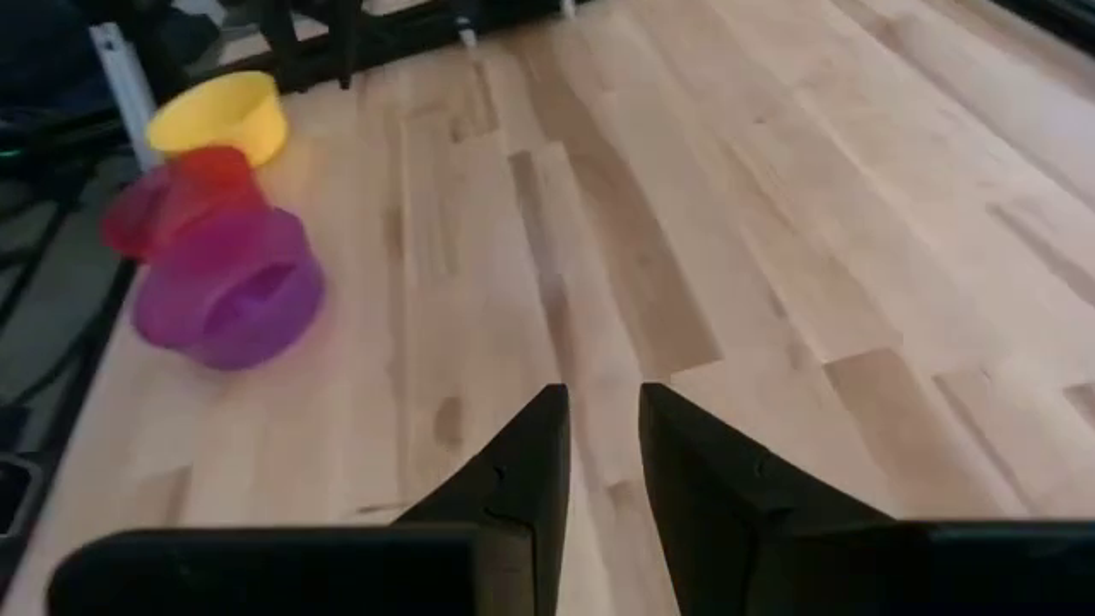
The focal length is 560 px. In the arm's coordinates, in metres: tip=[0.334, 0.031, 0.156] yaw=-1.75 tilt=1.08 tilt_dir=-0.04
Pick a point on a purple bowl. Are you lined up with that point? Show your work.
Purple bowl: pixel (230, 293)
Spot straight below the gripper: (679, 606)
Offset right in the picture ~ -0.299 m
Offset up in the picture ~ 0.218 m
Picture right, in the arm's axes = (cos(yaw), sin(yaw)) = (cos(-1.75), sin(-1.75)) = (-0.178, -0.984)
Picture up, in the arm's axes = (-sin(yaw), cos(yaw)) = (0.984, -0.178)
Move = offset right * picture right + offset up * picture up = -0.299 * (-0.178, -0.984) + 0.218 * (0.984, -0.178) = (0.268, 0.255) m
Goal = tip + move = (0.334, 0.031) + (0.268, 0.255) = (0.602, 0.286) m
Distance to move = sqrt(0.268**2 + 0.255**2) = 0.370 m
Lined up (within 0.02 m)? 0.370 >= 0.02, so no
